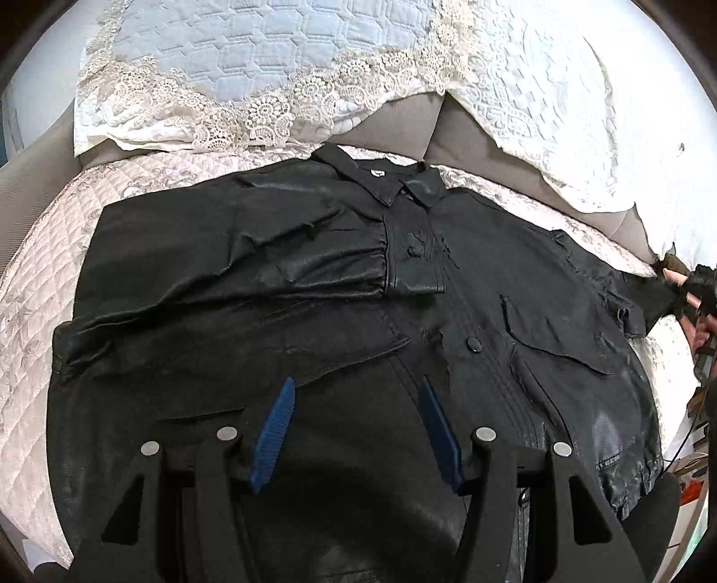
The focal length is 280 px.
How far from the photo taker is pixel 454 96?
1.197 ft

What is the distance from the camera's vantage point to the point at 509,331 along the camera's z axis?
220 millimetres

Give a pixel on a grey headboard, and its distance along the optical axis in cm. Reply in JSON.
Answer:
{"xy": [417, 121], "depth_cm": 39.5}

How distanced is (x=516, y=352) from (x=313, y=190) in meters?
0.251

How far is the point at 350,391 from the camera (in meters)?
0.150

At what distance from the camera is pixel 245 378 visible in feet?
0.471

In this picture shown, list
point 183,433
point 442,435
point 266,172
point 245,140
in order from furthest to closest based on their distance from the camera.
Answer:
point 245,140 > point 266,172 > point 183,433 > point 442,435

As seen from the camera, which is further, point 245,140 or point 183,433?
point 245,140

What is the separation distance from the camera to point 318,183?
283mm

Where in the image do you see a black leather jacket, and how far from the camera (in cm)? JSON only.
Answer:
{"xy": [341, 323], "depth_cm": 18.2}

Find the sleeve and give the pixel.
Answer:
(645, 296)

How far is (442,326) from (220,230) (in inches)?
7.26

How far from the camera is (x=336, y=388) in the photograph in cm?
15.0

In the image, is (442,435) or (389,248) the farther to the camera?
(389,248)

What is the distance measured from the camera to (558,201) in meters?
0.472

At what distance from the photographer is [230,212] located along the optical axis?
0.204 m

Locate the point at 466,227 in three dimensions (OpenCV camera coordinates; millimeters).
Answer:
(139, -99, 315)

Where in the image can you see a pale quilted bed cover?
(41, 278)

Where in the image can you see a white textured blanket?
(560, 103)

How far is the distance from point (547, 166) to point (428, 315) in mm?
484

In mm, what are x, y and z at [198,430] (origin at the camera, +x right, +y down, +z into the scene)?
(-83, 65, 118)

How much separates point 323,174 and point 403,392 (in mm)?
260
